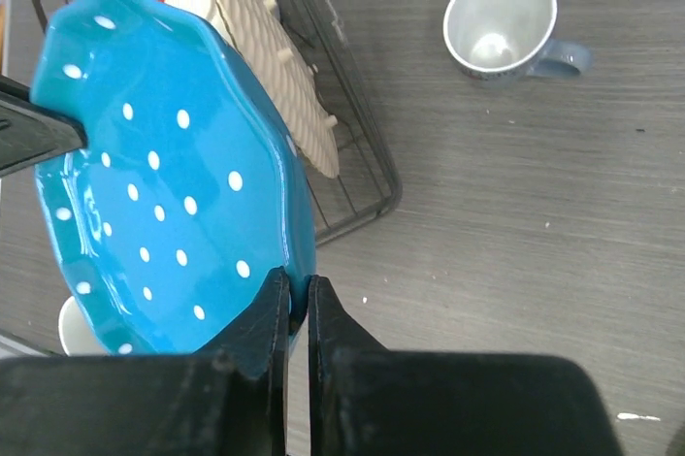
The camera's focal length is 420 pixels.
Q: With 12 o'clock as straight ahead, which is closer to the direction of the blue white-dotted plate at pixel (176, 203) for a viewer in front of the camera looking back at it: 9 o'clock or 3 o'clock?
A) 9 o'clock
B) 3 o'clock
A: B
Q: Gust hitting the small grey mug at pixel (504, 48) on its outward-facing side: would it move left or right in the photo?
A) left
B) right
A: A
Q: Bucketing x into two bins where bin 0 is the right half, which does the small grey mug at pixel (504, 48) fall in, column 1 or column 0?
A) column 1
B) column 0
A: B
